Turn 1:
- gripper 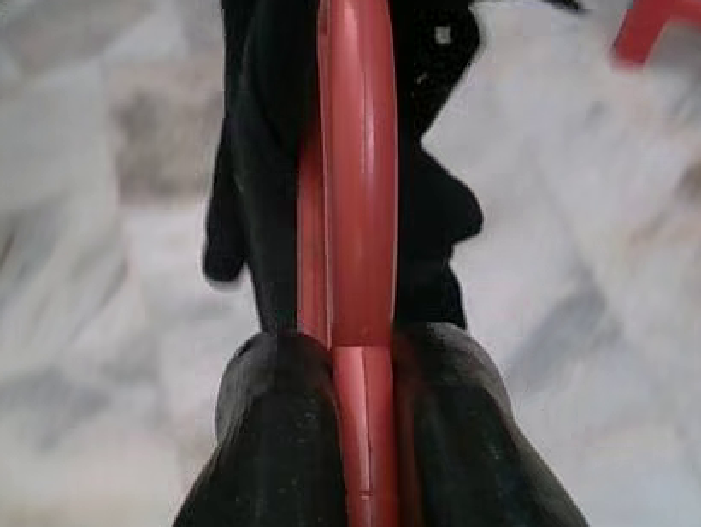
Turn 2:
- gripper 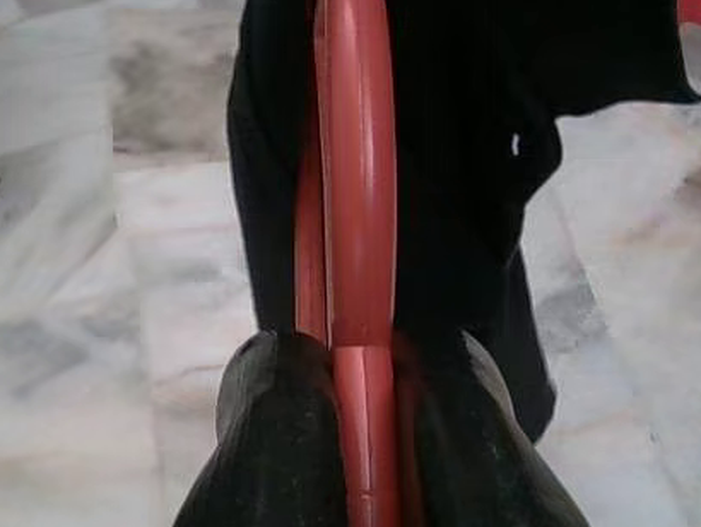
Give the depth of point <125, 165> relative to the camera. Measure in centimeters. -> roughly 102.9cm
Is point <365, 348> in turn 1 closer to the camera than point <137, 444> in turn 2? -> yes
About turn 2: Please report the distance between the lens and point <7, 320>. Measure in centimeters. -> roughly 92.0cm
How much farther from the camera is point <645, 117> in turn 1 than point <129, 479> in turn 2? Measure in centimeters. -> 22.2cm
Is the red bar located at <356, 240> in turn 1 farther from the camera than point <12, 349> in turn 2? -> no
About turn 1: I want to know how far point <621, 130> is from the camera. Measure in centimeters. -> roughly 102.9cm
